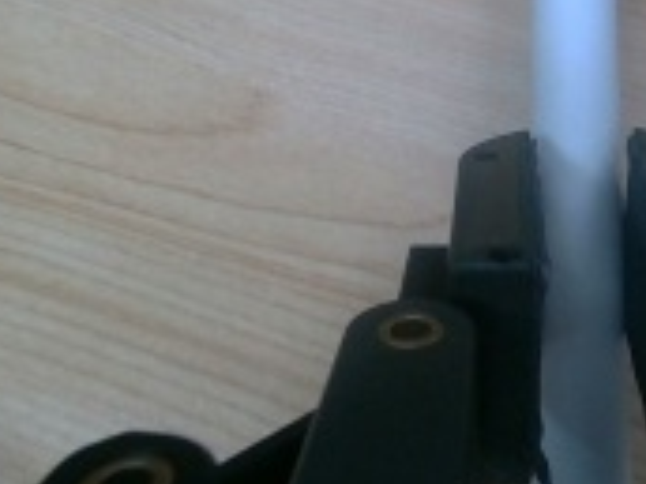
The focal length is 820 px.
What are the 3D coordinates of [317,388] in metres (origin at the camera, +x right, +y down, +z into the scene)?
(0.000, 0.022, 0.131)

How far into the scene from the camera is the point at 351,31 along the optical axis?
0.15 meters

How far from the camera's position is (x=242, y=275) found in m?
0.14

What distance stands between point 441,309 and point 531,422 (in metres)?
0.01

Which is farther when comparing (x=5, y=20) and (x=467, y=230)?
(x=5, y=20)

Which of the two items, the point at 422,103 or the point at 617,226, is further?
the point at 422,103

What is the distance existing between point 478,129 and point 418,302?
64 mm

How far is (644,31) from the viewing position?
0.13 m

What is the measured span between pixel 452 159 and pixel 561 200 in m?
0.04

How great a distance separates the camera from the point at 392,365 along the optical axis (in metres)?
0.07

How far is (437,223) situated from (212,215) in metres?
0.04

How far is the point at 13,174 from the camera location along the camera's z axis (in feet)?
0.51

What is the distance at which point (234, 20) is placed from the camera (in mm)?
153

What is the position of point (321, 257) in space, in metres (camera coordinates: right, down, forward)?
(0.000, 0.002, 0.136)

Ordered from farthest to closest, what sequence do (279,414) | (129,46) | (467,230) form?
(129,46)
(279,414)
(467,230)

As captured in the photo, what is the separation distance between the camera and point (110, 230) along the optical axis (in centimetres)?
14.8

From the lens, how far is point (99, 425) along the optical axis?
140mm
